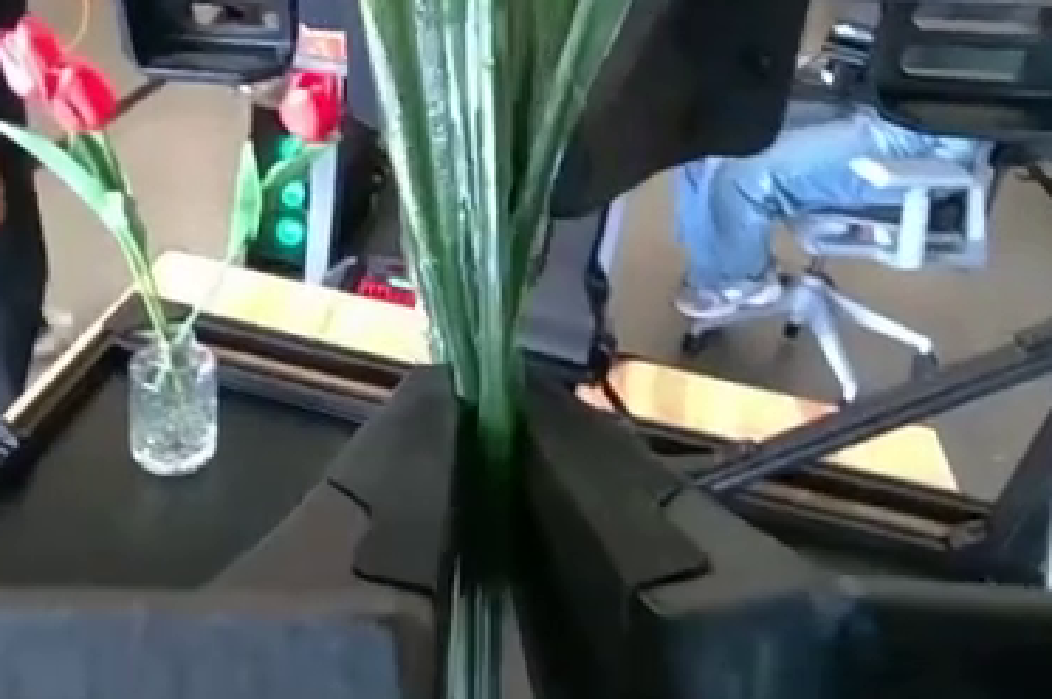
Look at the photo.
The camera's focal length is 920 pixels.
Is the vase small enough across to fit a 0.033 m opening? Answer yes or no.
No
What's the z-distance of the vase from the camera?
0.661 m
